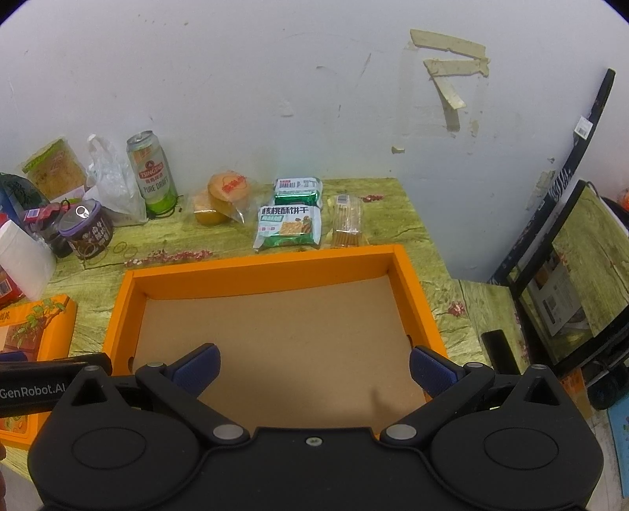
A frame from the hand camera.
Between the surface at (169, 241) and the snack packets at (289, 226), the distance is 22.1 centimetres.
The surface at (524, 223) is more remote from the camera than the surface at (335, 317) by 38.5 centimetres.
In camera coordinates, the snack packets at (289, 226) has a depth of 45.7 centimetres.
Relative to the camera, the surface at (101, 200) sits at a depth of 43.6 centimetres.
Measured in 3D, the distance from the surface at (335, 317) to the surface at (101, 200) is 47.9 centimetres.
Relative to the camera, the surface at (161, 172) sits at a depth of 48.0 centimetres.
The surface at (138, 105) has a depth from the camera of 40.9 centimetres.
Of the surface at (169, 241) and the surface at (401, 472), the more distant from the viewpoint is the surface at (169, 241).
